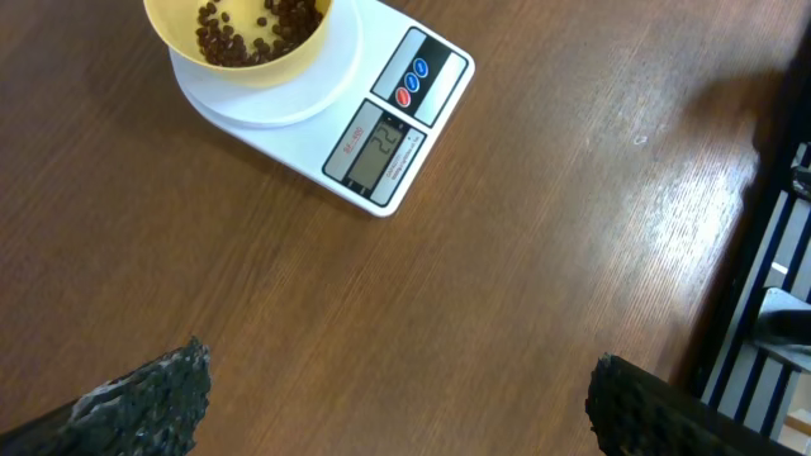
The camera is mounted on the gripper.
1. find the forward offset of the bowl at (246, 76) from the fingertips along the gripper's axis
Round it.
~21 centimetres
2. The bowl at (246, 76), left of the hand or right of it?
left
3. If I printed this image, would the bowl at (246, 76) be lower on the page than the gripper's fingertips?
no
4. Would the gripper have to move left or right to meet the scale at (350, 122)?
left
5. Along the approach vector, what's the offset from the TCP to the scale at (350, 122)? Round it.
~24 centimetres
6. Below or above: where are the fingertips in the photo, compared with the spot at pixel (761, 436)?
above
